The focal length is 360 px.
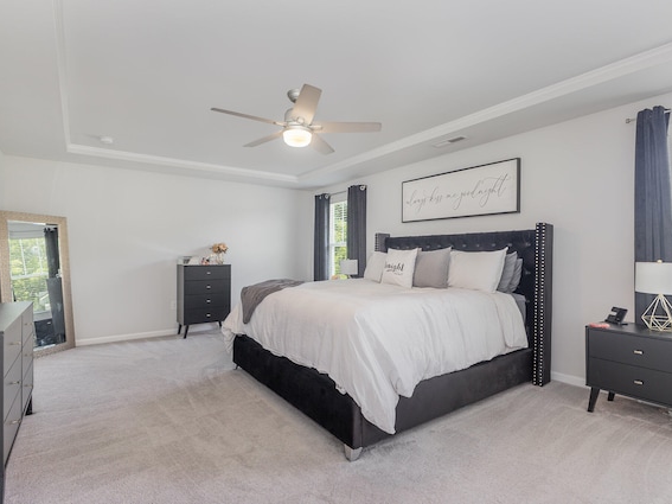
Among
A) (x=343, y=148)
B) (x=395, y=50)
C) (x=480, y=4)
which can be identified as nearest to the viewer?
(x=480, y=4)

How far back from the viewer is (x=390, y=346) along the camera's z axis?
86.5 inches

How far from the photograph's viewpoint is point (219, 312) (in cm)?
535

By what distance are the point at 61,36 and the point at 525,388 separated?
427 centimetres

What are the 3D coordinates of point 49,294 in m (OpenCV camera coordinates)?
(-3.48, 0.52, 4.41)

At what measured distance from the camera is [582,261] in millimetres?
3270

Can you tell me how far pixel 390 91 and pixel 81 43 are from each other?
215 centimetres

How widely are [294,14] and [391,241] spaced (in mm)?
3343

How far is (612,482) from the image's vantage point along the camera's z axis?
6.23ft

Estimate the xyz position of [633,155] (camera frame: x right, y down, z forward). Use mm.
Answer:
(2426, -781, 2953)

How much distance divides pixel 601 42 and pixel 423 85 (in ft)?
3.74

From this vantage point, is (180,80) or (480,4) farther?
(180,80)

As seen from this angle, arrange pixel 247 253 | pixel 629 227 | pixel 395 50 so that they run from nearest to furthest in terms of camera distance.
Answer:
pixel 395 50 < pixel 629 227 < pixel 247 253

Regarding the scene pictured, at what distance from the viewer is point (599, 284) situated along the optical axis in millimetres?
3164

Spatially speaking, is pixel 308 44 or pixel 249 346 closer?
pixel 308 44

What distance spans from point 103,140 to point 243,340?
110 inches

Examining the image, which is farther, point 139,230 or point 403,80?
point 139,230

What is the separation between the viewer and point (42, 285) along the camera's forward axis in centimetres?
436

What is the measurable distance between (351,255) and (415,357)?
344 cm

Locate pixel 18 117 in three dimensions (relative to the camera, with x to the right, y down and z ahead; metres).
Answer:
(-2.78, -1.17, 3.18)

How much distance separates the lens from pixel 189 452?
7.17 feet

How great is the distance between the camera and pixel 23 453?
7.10 ft

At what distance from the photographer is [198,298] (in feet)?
16.9
